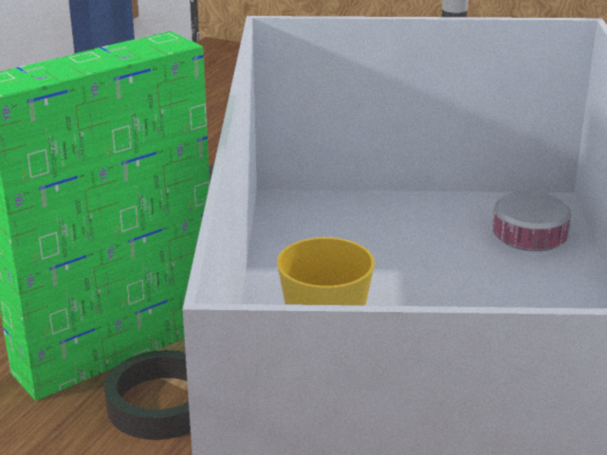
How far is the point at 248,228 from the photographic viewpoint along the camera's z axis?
1208 millimetres

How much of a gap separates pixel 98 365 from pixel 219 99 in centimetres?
66.9

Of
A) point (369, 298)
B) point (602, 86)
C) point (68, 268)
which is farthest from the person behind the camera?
point (602, 86)

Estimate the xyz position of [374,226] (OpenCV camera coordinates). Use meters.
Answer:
(0.081, -0.002, 1.253)

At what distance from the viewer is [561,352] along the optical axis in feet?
2.361

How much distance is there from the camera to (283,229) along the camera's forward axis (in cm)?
124.5

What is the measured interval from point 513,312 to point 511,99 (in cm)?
60.6

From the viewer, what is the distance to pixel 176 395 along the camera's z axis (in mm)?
985

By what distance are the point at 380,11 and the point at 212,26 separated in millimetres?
304

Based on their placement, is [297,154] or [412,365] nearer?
[412,365]

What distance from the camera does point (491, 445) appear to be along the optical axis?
2.492ft

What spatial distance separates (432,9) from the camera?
1635mm

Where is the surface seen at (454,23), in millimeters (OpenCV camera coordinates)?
(170, -230, 1225)

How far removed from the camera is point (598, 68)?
1209 mm

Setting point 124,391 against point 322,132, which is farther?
point 322,132

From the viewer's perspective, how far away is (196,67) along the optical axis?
944 mm

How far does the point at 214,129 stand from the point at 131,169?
1.844 ft
